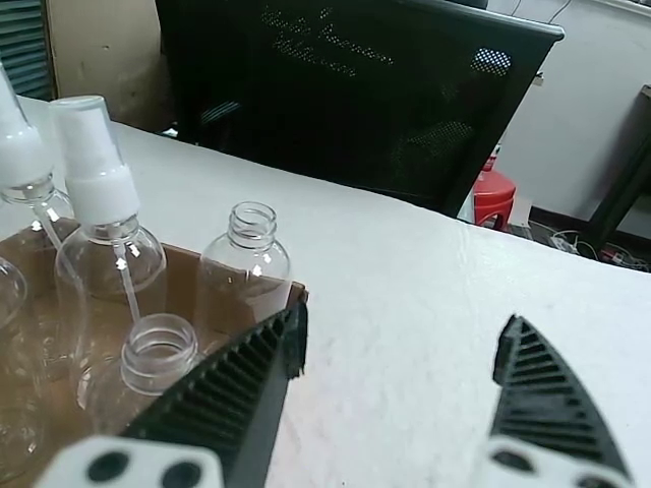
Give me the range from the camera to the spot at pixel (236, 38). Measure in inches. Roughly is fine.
The camera is 21 in from the spot at pixel (236, 38).
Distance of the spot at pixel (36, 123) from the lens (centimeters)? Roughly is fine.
Roughly 43 cm from the viewpoint.
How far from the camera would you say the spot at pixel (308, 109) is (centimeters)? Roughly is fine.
Roughly 57 cm.
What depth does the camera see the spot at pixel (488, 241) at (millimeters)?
Its depth is about 439 mm.
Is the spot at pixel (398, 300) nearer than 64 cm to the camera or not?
yes
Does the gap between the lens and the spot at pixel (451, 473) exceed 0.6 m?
no
